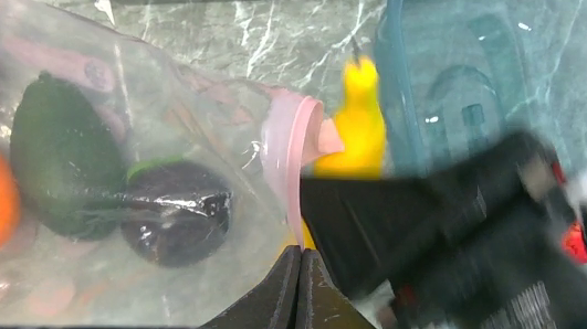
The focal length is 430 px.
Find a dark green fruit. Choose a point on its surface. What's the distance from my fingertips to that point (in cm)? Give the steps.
Where the fingertips would meet: pixel (303, 259), depth: about 14.9 cm
Dark green fruit: pixel (69, 167), depth: about 28.1 cm
Forward = object depth - fingertip depth = 28.1 - 14.9 = 13.2 cm
Right of the fingertips: about -15.9 cm
Down from the fingertips: about -4.4 cm
Straight-line distance = sqrt(forward^2 + right^2 + down^2) = sqrt(13.2^2 + (-15.9)^2 + (-4.4)^2) = 21.1 cm
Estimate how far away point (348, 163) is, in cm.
21.7
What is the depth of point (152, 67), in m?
0.304
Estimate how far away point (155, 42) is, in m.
0.304
